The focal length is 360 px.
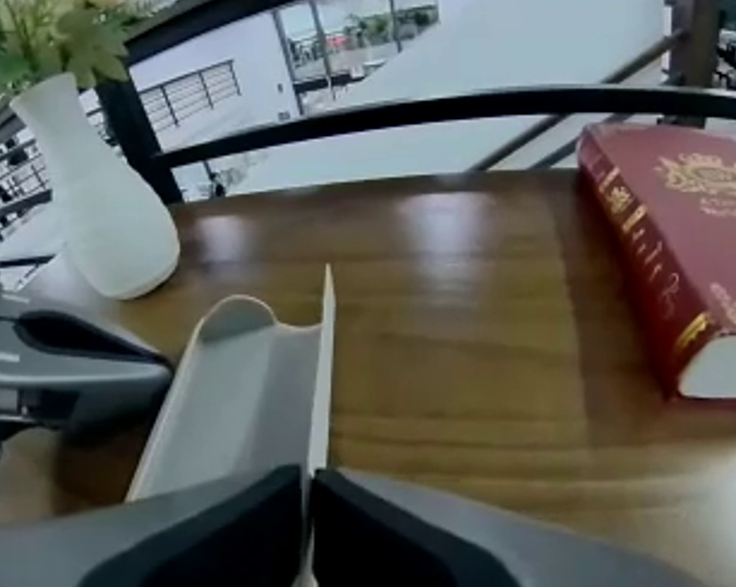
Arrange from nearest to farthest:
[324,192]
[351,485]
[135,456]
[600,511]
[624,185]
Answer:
[351,485], [600,511], [135,456], [624,185], [324,192]

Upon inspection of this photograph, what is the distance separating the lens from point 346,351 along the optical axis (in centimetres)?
21.4

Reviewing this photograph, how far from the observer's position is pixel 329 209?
0.362m

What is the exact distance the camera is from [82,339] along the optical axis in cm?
17.3

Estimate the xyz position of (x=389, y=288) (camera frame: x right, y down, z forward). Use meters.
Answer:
(0.015, -0.003, 0.253)

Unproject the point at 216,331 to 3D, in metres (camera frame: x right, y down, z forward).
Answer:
(-0.099, 0.025, 0.223)

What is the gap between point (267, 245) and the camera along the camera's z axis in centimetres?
32.8

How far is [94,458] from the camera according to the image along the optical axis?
16.7 centimetres

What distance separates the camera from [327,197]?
15.16 inches

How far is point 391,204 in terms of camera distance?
0.348m

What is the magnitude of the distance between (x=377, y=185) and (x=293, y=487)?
342 millimetres

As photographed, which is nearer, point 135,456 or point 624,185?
point 135,456

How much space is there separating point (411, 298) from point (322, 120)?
0.323m

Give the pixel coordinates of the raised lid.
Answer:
(317, 379)

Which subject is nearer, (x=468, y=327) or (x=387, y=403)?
(x=387, y=403)

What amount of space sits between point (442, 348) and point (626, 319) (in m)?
0.112

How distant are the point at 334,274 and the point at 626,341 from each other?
197 mm

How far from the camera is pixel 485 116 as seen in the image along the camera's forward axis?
415 mm
